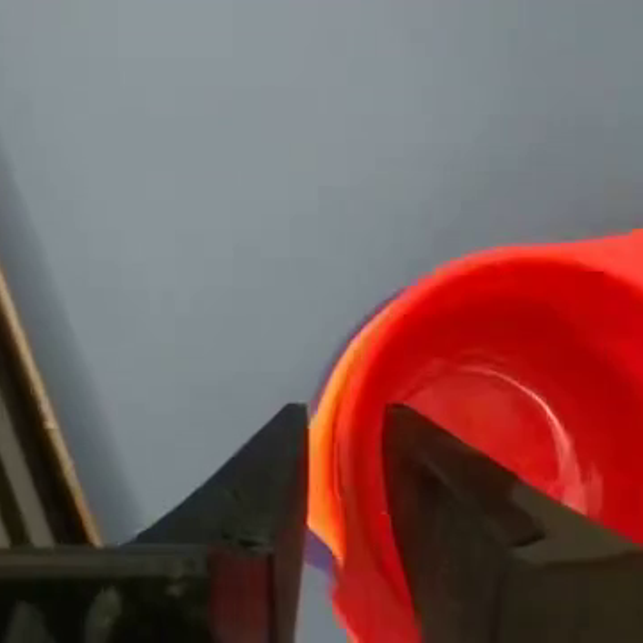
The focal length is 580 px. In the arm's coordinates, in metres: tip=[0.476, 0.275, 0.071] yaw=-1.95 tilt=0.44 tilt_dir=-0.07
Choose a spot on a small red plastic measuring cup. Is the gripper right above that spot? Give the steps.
Small red plastic measuring cup: at (613, 358)
Spot straight below the gripper: (348, 425)
Offset right in the picture ≈ 0.054 m
Offset up in the picture ≈ 0.013 m
Picture right, in the arm's axes = (cos(yaw), sin(yaw)) = (cos(-1.95), sin(-1.95)) = (-0.370, -0.929)
Picture up, in the arm's axes = (-sin(yaw), cos(yaw)) = (0.929, -0.370)
Move = offset right × picture right + offset up × picture up = 0.054 × (-0.370, -0.929) + 0.013 × (0.929, -0.370) = (-0.008, -0.055) m
Target = tip + move = (0.476, 0.275) + (-0.008, -0.055) = (0.468, 0.220) m
Distance to move = √((-0.008)² + (-0.055)²) = 0.056 m
Lined up (within 0.02 m)? 0.056 ≥ 0.02, so no
